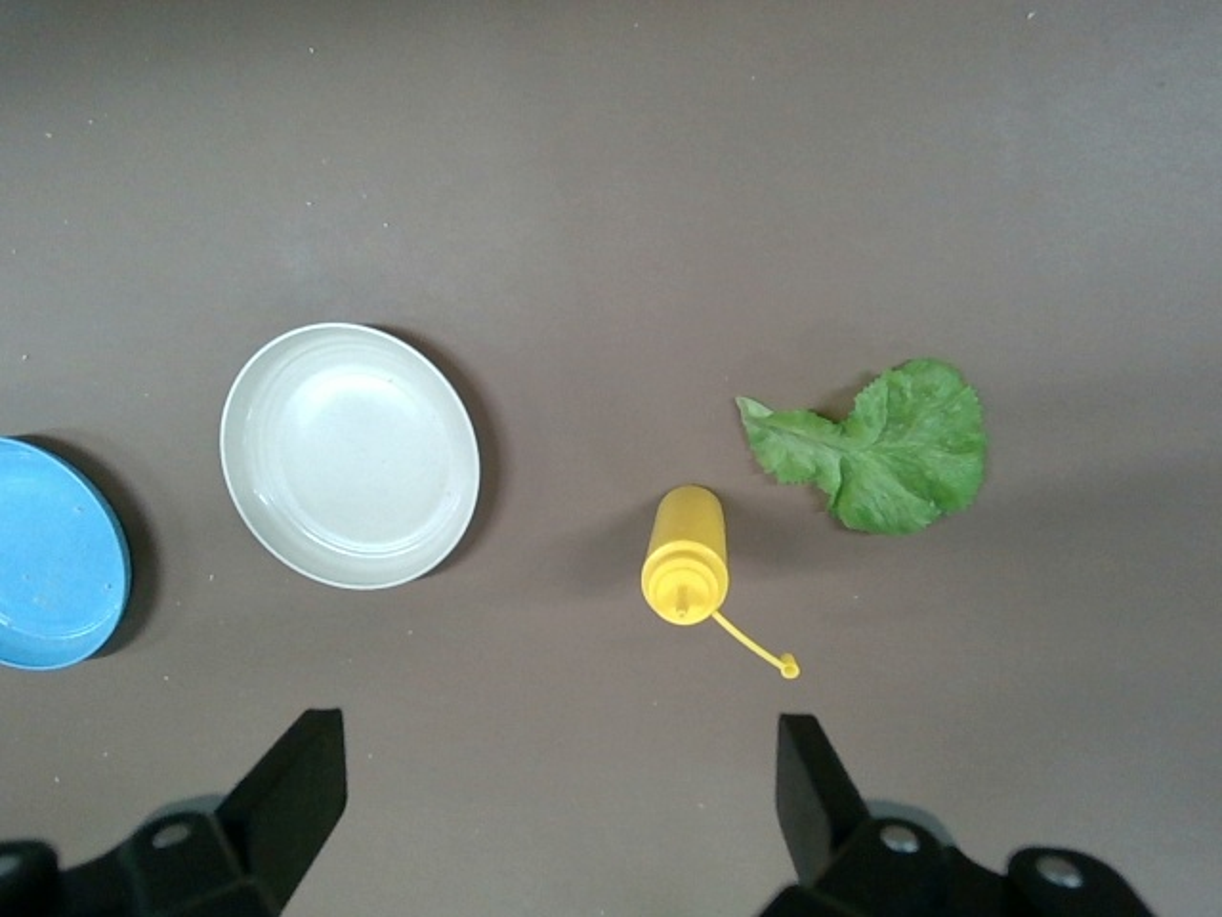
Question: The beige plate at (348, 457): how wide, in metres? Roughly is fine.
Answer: 0.20 m

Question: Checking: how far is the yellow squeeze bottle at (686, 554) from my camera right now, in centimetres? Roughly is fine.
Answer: 40 cm

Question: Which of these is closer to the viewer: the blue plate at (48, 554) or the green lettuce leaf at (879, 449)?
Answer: the green lettuce leaf

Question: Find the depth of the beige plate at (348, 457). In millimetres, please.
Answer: 552 mm

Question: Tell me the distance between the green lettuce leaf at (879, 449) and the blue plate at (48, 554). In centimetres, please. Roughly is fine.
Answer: 65 cm

